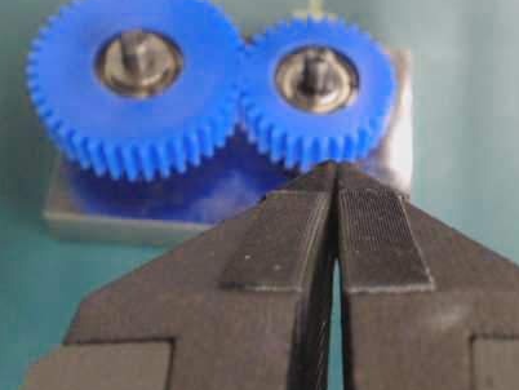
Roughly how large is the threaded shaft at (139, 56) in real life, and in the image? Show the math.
Real size ≈ 1.8 cm
Opposite edges: (136, 29), (142, 78)
Apparent size = √((142 - 136)² + (78 - 29)²) = 49 px
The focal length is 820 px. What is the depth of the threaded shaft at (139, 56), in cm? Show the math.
Depth = focal length · real size / apparent size = 820 · 1.8 / 49 = 30.1 cm
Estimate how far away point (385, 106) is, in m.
0.31
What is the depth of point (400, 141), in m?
0.35
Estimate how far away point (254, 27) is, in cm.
39.6
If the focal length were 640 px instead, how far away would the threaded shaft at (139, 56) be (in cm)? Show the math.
Depth = focal length · real size / apparent size = 640 · 1.8 / 49 = 23.5 cm
